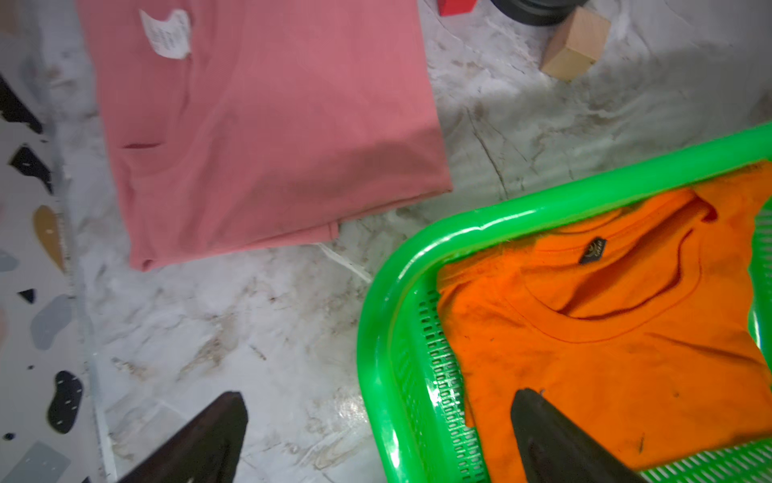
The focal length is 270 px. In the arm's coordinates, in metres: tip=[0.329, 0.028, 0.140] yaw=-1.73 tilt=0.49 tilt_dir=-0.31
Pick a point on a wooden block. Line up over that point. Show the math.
Wooden block: at (577, 44)
Spot straight below the gripper: (377, 368)
Gap right in the picture ~ 0.154 m
Gap up in the picture ~ 0.195 m
Picture right, in the arm's axes = (cos(yaw), sin(yaw)) = (cos(-1.73), sin(-1.73)) = (-0.159, -0.987)
Picture up, in the arm's axes = (-sin(yaw), cos(yaw)) = (0.987, -0.159)
Move = gap right * picture right + gap up * picture up = 0.154 * (-0.159, -0.987) + 0.195 * (0.987, -0.159) = (0.168, -0.183) m
Goal = tip + move = (0.329, 0.028) + (0.168, -0.183) = (0.497, -0.155) m
Distance to move = sqrt(0.168**2 + (-0.183)**2) = 0.248 m
Lined up before the move (within 0.02 m)? 0.248 >= 0.02, so no
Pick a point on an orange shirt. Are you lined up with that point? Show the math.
Orange shirt: at (605, 334)
Spot straight below the gripper: (377, 368)
Gap right in the picture ~ 0.176 m
Gap up in the picture ~ -0.007 m (measured parallel to the ground, though from here the point appears above the landing spot)
Picture right, in the arm's axes = (cos(yaw), sin(yaw)) = (cos(-1.73), sin(-1.73)) = (-0.159, -0.987)
Picture up, in the arm's axes = (-sin(yaw), cos(yaw)) = (0.987, -0.159)
Move = gap right * picture right + gap up * picture up = 0.176 * (-0.159, -0.987) + (-0.007) * (0.987, -0.159) = (-0.035, -0.173) m
Goal = tip + move = (0.329, 0.028) + (-0.035, -0.173) = (0.294, -0.145) m
Distance to move = sqrt((-0.035)**2 + (-0.173)**2) = 0.177 m
Lined up (within 0.02 m)? 0.177 >= 0.02, so no
